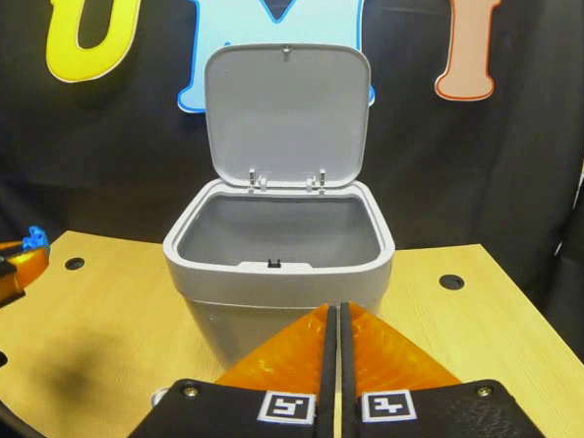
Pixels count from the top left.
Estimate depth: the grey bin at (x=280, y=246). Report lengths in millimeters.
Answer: About 430 millimeters
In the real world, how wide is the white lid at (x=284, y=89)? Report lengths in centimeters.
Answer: About 18.9 centimeters
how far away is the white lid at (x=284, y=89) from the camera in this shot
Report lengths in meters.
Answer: About 0.338 meters
